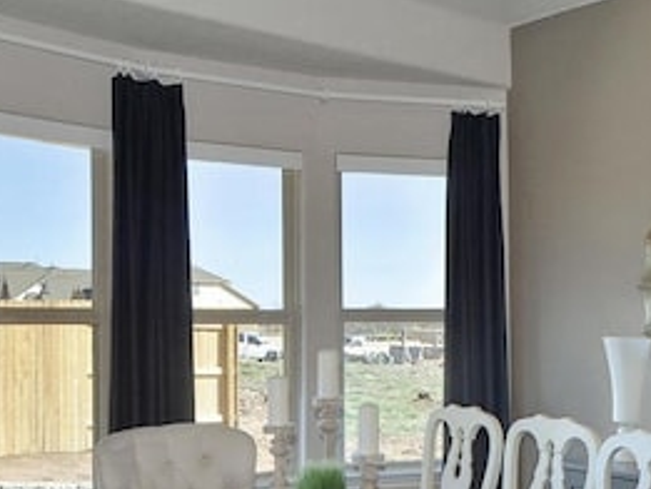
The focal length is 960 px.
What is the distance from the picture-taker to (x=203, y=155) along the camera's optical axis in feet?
15.1

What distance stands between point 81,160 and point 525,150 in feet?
6.82

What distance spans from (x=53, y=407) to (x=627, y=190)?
2.66 metres

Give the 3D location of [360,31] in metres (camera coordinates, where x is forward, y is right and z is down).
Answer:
(4.40, 0.17, -0.93)

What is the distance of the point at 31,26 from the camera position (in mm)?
4189

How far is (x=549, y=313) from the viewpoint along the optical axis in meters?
4.64

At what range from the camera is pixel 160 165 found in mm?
4358

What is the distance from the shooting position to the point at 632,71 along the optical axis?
4276 millimetres

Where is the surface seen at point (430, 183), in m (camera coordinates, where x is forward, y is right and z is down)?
(5.04, 0.55, -0.32)

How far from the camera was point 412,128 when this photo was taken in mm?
4972

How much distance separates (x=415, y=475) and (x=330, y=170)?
1.58m

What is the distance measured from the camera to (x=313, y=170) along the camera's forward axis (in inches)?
191

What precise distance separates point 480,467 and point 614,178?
1553 mm

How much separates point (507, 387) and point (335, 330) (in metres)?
0.91

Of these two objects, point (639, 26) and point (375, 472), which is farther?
point (639, 26)

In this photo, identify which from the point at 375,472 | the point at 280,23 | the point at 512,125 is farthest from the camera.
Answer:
the point at 512,125

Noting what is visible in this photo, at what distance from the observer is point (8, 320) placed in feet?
13.6

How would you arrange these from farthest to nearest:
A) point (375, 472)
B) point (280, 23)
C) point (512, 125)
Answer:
point (512, 125) → point (280, 23) → point (375, 472)

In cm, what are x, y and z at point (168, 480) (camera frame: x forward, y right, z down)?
(339, -53, 81)

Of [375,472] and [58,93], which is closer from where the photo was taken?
[375,472]

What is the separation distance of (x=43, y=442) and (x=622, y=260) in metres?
2.62

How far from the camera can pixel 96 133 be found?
436 centimetres

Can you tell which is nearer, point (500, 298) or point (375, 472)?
point (375, 472)
